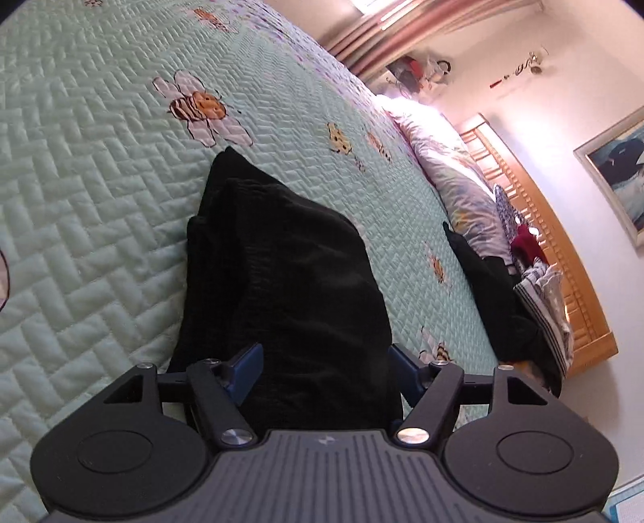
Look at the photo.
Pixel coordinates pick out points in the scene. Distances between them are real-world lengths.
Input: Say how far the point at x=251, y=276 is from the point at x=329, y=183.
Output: about 30.1 centimeters
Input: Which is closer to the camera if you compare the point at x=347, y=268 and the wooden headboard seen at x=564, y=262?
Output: the point at x=347, y=268
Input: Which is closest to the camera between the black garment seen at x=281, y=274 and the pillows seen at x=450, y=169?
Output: the black garment
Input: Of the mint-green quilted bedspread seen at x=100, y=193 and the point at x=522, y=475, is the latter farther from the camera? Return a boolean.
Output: false
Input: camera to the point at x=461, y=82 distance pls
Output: about 205.4 centimeters
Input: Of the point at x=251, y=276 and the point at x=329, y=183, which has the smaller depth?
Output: the point at x=251, y=276
